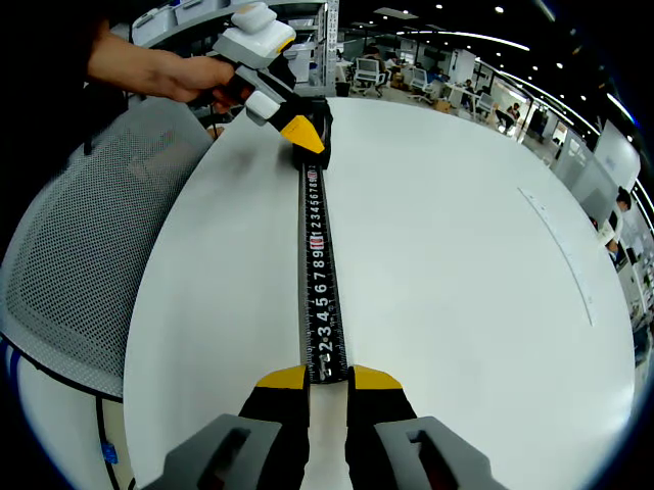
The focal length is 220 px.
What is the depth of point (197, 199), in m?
0.217
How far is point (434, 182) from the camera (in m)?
0.249
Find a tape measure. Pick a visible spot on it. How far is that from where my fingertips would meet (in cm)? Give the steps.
Where the fingertips would meet: pixel (336, 359), depth ~ 12.5 cm
Tape measure: pixel (325, 342), depth ~ 11.7 cm
Ahead = object depth - fingertip depth = 11.7 - 12.5 = -0.8 cm
Right of the fingertips ~ -0.7 cm
Down from the fingertips ~ -1.5 cm
Total distance = sqrt(ahead**2 + right**2 + down**2) = sqrt((-0.8)**2 + (-0.7)**2 + (-1.5)**2) = 1.8 cm
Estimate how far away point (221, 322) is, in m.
0.139
